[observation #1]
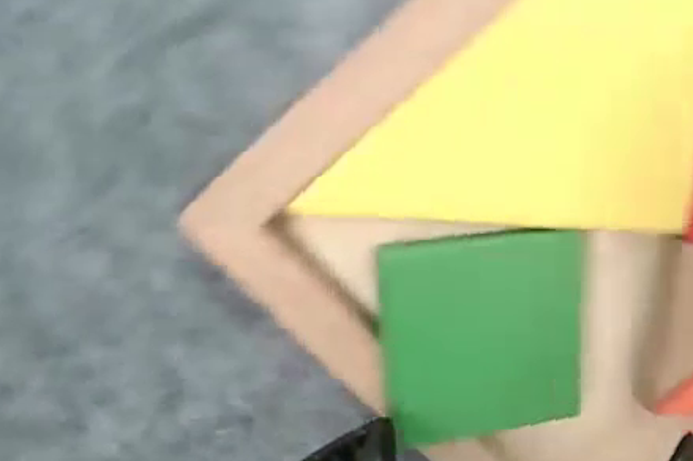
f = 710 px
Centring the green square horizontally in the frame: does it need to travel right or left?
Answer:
left
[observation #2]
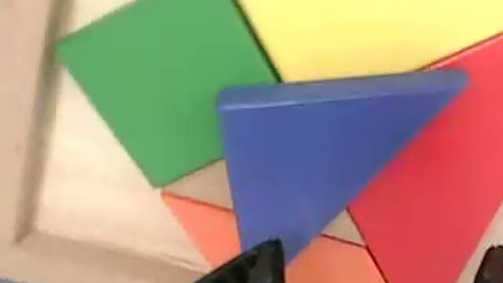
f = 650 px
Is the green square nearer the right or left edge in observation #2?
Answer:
left
